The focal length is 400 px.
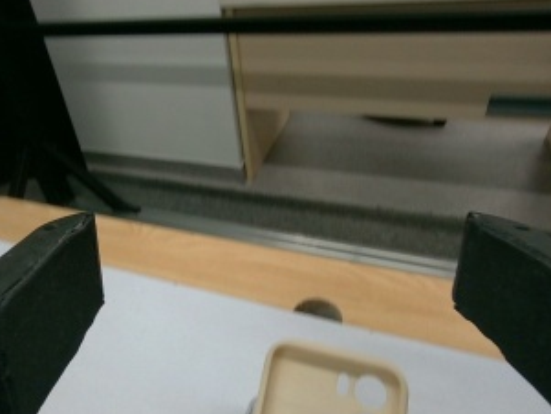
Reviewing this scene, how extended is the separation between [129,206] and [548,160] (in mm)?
1686

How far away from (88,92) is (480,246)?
70.59 inches

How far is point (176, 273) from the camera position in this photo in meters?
0.457

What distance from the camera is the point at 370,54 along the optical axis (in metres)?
1.222

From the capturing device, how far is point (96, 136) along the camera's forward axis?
1.760 metres

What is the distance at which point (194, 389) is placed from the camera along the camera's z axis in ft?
1.071

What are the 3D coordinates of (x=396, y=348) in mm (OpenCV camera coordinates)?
(102, 121, 350)

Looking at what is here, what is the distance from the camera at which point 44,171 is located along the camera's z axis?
57.91 inches

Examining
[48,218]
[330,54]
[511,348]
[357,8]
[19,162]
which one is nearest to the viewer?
[511,348]

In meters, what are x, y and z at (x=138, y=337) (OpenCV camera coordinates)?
(-0.130, 0.124, 0.367)

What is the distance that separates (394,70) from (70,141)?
118.7 centimetres

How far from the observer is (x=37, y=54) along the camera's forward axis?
124.1cm

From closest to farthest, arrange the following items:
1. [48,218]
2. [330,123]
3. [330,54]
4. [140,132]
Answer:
[48,218] < [330,54] < [140,132] < [330,123]

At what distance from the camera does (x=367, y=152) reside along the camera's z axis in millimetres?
1790

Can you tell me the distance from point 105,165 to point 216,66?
84.2cm

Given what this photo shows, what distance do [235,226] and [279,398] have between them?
1.237 m

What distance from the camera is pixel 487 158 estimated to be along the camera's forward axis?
169.3 centimetres

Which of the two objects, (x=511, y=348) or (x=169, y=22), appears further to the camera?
(x=169, y=22)

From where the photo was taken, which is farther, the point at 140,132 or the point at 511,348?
the point at 140,132

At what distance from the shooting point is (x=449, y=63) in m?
1.175

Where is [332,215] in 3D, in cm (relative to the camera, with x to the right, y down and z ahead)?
(20.4, 3.0, 147.9)

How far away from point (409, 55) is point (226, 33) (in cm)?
55.8

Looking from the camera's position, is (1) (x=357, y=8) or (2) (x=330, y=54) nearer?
(1) (x=357, y=8)
